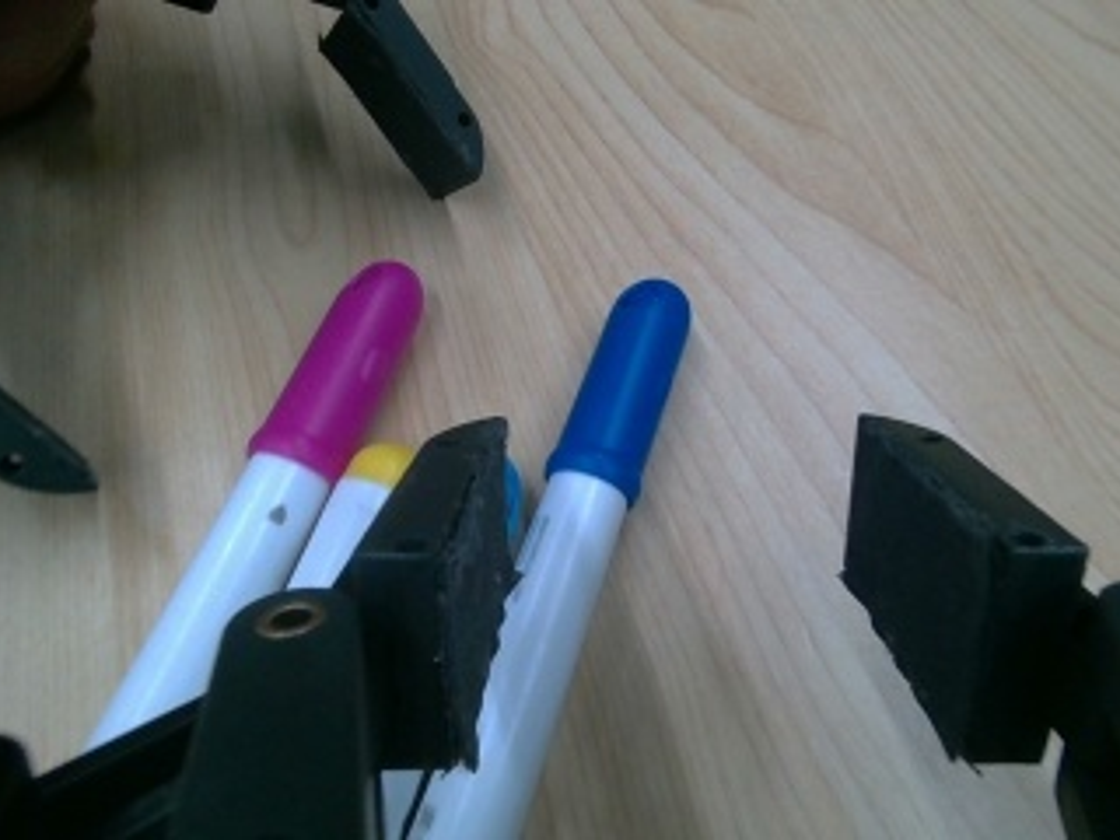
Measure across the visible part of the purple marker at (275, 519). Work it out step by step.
Physical size: about 1.4 cm
Edges: (232, 496), (306, 536)
Size in pixels = sqrt((306 - 232)^2 + (536 - 496)^2) = 84 px
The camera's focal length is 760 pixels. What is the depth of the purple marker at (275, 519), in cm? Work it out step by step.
Depth = focal length * physical size / size in pixels = 760 * 1.4 / 84 = 12.7 cm
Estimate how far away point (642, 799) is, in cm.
11.8
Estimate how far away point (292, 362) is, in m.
0.154
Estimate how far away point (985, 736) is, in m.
0.074
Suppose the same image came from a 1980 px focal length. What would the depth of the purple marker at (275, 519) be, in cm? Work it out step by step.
Depth = focal length * physical size / size in pixels = 1980 * 1.4 / 84 = 33.0 cm
